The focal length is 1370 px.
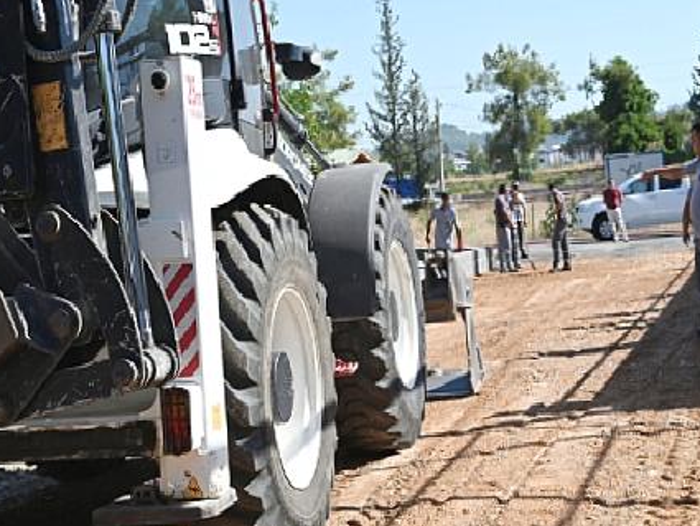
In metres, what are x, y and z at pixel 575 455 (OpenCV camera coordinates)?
(1.24, 1.06, 7.52)

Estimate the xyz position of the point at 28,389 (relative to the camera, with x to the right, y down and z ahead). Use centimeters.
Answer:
(-106, 42, 455)

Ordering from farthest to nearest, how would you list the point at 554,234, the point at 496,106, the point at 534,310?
the point at 496,106, the point at 554,234, the point at 534,310

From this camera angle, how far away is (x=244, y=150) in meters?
6.10

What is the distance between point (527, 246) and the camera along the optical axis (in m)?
35.0

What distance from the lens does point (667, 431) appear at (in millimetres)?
8034

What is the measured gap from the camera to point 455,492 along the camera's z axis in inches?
273

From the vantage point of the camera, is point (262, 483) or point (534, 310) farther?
point (534, 310)

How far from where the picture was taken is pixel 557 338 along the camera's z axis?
13.2 metres

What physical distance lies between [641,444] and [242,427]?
10.8 feet

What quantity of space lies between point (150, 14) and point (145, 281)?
1.77 m

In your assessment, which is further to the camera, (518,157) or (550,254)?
(518,157)

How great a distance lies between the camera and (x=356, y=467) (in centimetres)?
786

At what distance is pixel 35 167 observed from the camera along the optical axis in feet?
14.8

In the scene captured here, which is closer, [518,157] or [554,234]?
[554,234]

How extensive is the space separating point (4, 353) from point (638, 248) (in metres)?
24.9

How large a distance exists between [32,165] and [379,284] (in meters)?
3.24

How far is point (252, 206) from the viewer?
5787 mm

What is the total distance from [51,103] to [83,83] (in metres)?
0.18

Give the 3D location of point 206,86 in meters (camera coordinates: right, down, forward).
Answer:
(-0.70, -0.86, 6.71)

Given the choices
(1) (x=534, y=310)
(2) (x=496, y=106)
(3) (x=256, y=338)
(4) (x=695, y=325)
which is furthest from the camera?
(2) (x=496, y=106)

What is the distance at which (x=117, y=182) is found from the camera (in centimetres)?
463

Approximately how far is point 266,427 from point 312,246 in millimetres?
2200
